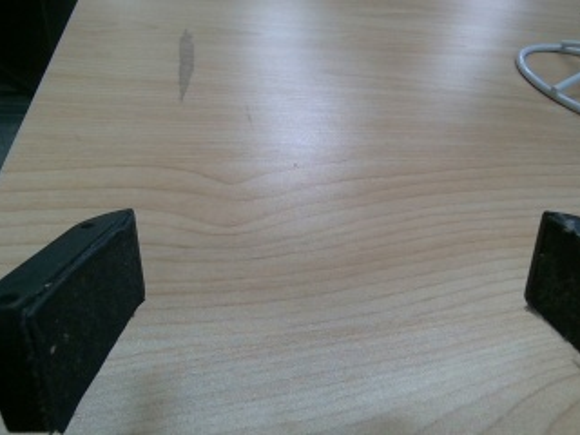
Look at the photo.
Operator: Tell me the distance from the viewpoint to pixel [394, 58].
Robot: It's 28.6 cm away.
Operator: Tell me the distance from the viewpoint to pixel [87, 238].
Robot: It's 7.6 cm away.
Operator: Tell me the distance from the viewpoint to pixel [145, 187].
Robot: It's 16.4 cm away.
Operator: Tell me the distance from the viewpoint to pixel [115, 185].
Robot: It's 16.2 cm away.
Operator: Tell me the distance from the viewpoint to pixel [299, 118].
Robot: It's 21.5 cm away.
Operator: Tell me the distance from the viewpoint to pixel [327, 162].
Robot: It's 19.3 cm away.
